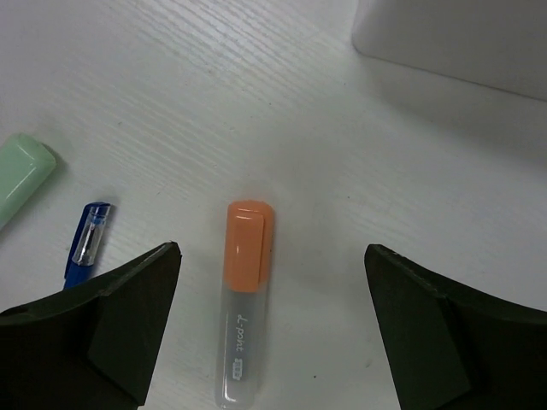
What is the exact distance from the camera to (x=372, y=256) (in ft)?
0.45

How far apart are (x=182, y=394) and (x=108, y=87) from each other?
0.576ft

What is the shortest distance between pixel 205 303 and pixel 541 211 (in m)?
0.19

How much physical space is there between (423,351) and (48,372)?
8.9 cm

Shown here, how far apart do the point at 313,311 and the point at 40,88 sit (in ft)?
0.61

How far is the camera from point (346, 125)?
6.80 inches

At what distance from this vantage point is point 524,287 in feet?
0.62

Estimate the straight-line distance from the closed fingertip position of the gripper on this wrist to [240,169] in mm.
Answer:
49

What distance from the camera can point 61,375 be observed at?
6.8 centimetres

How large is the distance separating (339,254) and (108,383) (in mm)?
126

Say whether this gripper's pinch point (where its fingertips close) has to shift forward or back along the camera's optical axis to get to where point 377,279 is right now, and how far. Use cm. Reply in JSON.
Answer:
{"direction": "back", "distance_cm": 1.9}

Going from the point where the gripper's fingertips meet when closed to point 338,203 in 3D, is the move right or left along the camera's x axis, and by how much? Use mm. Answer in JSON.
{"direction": "right", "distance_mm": 36}

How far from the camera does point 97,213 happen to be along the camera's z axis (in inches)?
6.80

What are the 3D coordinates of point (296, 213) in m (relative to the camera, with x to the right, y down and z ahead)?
(0.014, 0.005, 0.180)

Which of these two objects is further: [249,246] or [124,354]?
[249,246]

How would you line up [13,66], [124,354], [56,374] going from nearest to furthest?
[56,374] → [124,354] → [13,66]

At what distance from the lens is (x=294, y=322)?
190mm

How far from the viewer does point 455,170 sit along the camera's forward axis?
17.7cm

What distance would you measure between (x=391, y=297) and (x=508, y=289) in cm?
12.0

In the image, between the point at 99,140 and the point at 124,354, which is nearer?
the point at 124,354

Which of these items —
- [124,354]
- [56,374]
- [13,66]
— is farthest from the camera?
[13,66]

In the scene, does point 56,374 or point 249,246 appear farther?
point 249,246

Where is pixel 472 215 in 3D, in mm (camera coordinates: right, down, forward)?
(109, 7, 181)

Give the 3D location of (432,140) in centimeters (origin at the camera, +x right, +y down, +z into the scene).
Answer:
(8.4, -3.3, 17.4)

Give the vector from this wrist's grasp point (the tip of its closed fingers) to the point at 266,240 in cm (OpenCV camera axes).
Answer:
(-0.2, -0.2, 1.9)

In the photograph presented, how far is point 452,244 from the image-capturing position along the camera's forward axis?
183 millimetres

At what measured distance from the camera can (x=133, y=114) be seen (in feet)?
0.56
